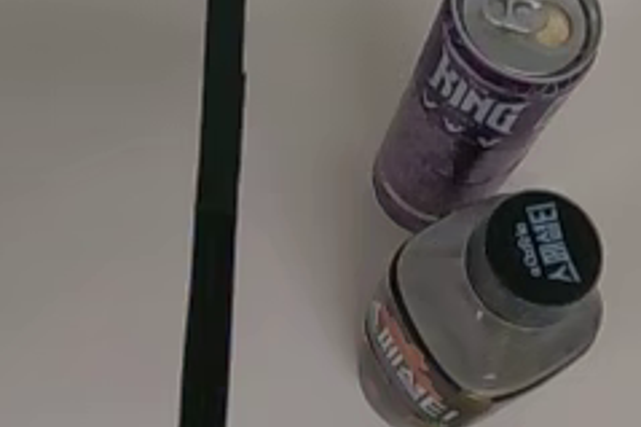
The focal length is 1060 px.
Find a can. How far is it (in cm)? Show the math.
Position in the image: (513, 41)
Opposite edges: (418, 60), (543, 123)
Apparent size = sqrt((543 - 418)^2 + (123 - 60)^2) = 140 px
Actual size: about 5.2 cm
Depth = focal length * actual size / apparent size = 1060 * 5.2 / 140 = 39.4 cm
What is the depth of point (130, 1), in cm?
50.6
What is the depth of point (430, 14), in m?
0.537
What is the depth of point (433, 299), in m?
0.349
